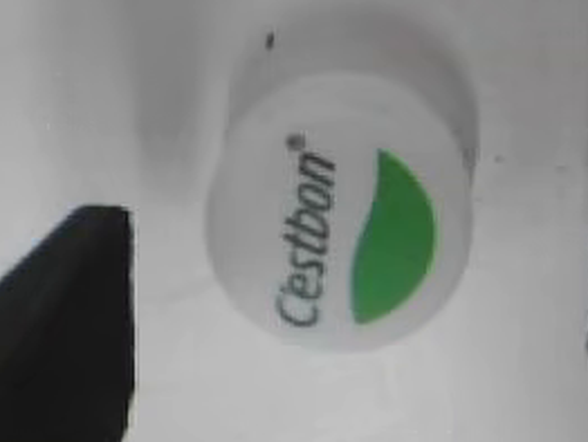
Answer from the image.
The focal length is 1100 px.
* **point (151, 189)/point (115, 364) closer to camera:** point (115, 364)
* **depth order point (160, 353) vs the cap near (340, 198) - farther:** point (160, 353)
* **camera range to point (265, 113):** 13 centimeters
